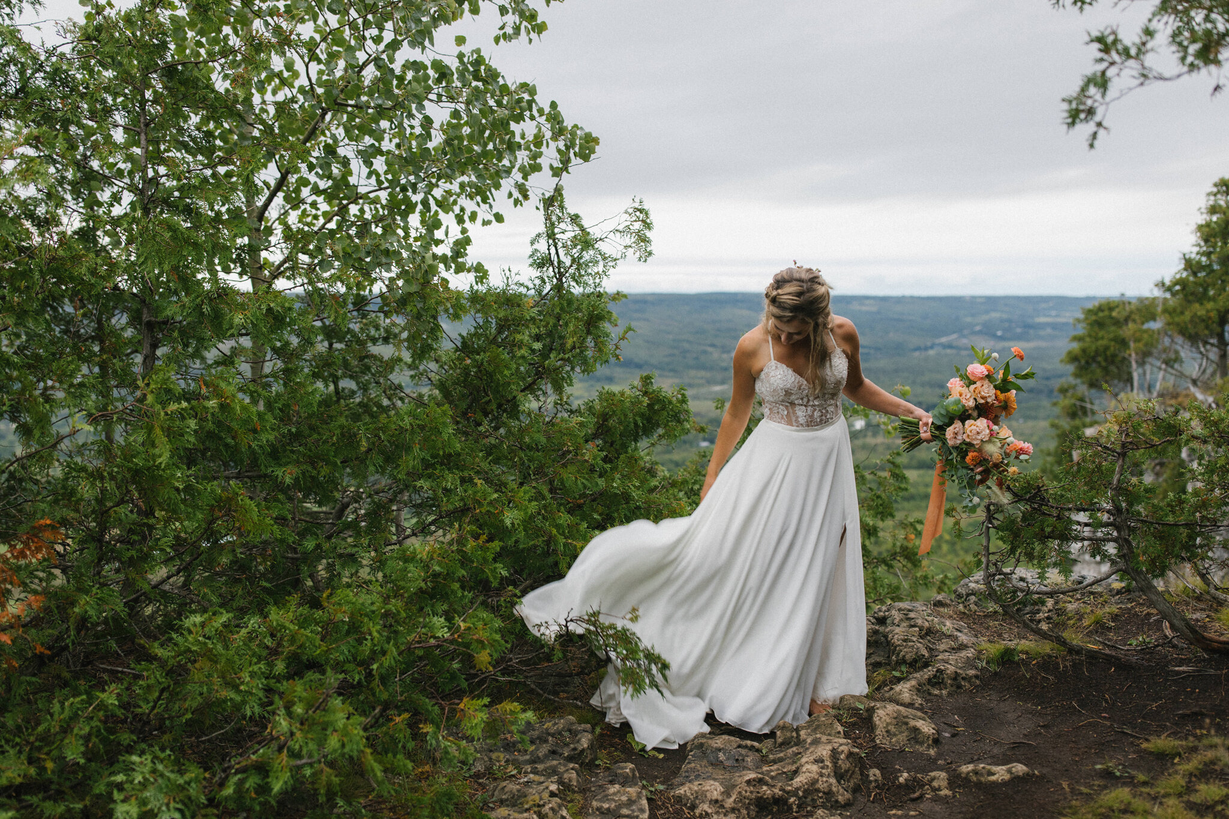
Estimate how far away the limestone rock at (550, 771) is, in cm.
343.0
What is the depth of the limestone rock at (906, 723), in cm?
381.4
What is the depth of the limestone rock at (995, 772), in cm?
328.7
